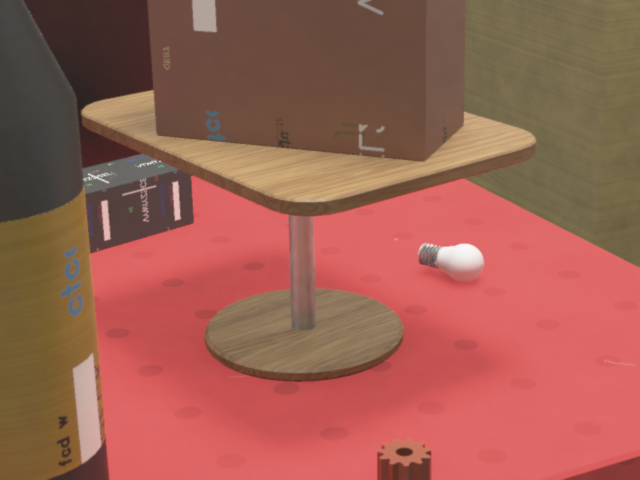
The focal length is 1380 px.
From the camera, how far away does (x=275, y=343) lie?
74.0 cm

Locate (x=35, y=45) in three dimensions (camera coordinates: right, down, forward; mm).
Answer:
(-106, -72, 513)

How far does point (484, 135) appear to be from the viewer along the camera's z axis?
0.689 meters

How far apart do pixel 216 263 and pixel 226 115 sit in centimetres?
20.6

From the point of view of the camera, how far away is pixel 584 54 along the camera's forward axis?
2445 mm

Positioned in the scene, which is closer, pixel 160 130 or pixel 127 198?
pixel 160 130

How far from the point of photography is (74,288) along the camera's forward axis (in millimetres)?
539

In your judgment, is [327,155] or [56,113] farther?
[327,155]

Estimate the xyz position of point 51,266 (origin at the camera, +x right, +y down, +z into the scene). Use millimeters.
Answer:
(-102, 10, 526)

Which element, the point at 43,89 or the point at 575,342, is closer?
the point at 43,89

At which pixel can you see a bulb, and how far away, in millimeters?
(453, 260), 823 millimeters

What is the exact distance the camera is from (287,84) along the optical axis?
66.3 cm

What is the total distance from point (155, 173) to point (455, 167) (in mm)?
317

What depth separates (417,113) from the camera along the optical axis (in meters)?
0.643

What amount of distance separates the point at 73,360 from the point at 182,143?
6.85 inches

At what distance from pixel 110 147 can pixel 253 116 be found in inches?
13.74

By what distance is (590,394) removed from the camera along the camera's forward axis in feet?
2.278

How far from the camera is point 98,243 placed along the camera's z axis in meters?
0.894
